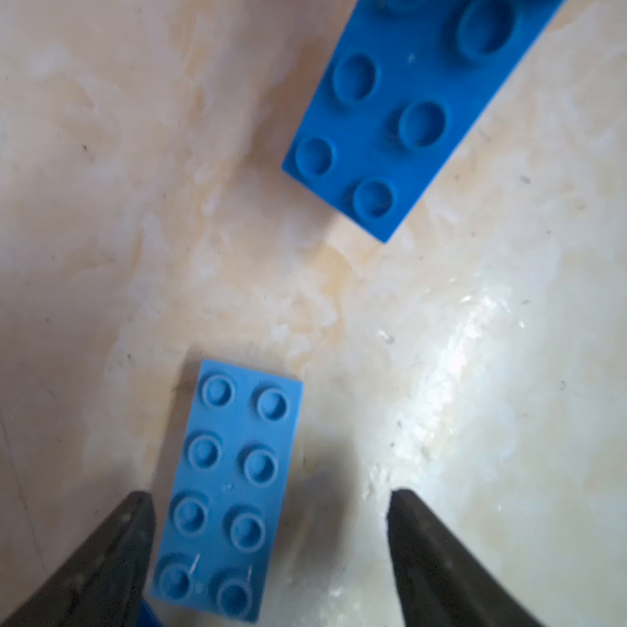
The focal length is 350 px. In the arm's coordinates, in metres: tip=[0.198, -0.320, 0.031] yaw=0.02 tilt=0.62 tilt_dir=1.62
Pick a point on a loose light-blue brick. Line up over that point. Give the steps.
Loose light-blue brick: at (230, 489)
Where the gripper would land: (268, 505)
Error right in the picture ≈ -0.011 m
Error up in the picture ≈ 0.004 m
Picture right, in the arm's axes = (cos(yaw), sin(yaw)) = (cos(0.02), sin(0.02)) = (1.000, 0.020)
Picture up, in the arm's axes = (-sin(yaw), cos(yaw)) = (-0.020, 1.000)
Move = error right × picture right + error up × picture up = -0.011 × (1.000, 0.020) + 0.004 × (-0.020, 1.000) = (-0.011, 0.004) m
Goal = tip + move = (0.198, -0.320) + (-0.011, 0.004) = (0.187, -0.316) m
Distance to move = √((-0.011)² + 0.004²) = 0.012 m
Already lined up (within 0.02 m)? 0.012 < 0.02, so yes
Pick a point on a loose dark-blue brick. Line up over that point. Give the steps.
Loose dark-blue brick: at (407, 108)
Where the gripper would land: (268, 505)
Error right in the picture ≈ 0.030 m
Error up in the picture ≈ 0.084 m
Picture right, in the arm's axes = (cos(yaw), sin(yaw)) = (cos(0.02), sin(0.02)) = (1.000, 0.020)
Picture up, in the arm's axes = (-sin(yaw), cos(yaw)) = (-0.020, 1.000)
Move = error right × picture right + error up × picture up = 0.030 × (1.000, 0.020) + 0.084 × (-0.020, 1.000) = (0.028, 0.085) m
Goal = tip + move = (0.198, -0.320) + (0.028, 0.085) = (0.226, -0.235) m
Distance to move = √(0.028² + 0.085²) = 0.089 m
Already lined up (within 0.02 m)? 0.089 ≥ 0.02, so no
